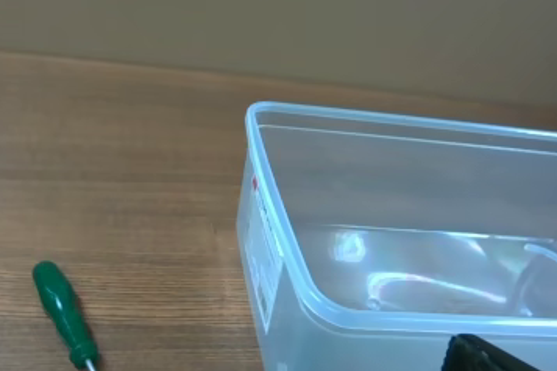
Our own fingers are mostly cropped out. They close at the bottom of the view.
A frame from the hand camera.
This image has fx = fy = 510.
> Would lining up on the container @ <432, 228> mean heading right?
yes
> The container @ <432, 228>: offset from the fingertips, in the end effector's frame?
right by 17.9 cm, down by 13.9 cm, forward by 27.5 cm
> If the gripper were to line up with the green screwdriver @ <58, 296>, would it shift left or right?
left
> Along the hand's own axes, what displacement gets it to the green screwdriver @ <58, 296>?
left by 8.5 cm, down by 11.3 cm, forward by 15.8 cm
